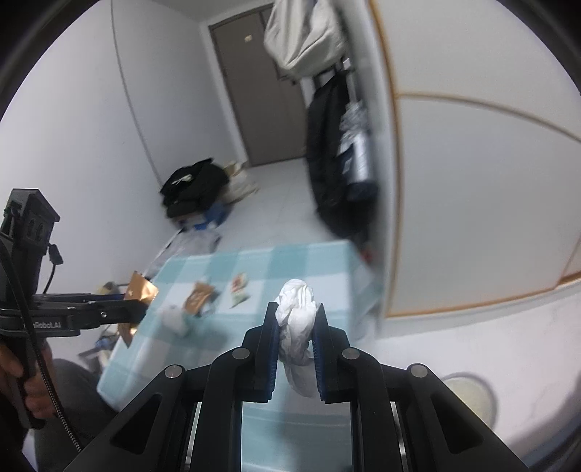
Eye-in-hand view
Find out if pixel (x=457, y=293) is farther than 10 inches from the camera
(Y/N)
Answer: Y
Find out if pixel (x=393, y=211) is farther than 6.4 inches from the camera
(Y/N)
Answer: Y
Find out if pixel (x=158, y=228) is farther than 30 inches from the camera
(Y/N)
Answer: Y
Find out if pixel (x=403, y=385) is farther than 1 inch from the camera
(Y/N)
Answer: Y
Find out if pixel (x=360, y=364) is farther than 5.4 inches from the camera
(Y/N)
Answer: N
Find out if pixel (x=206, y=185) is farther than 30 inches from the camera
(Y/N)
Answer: Y
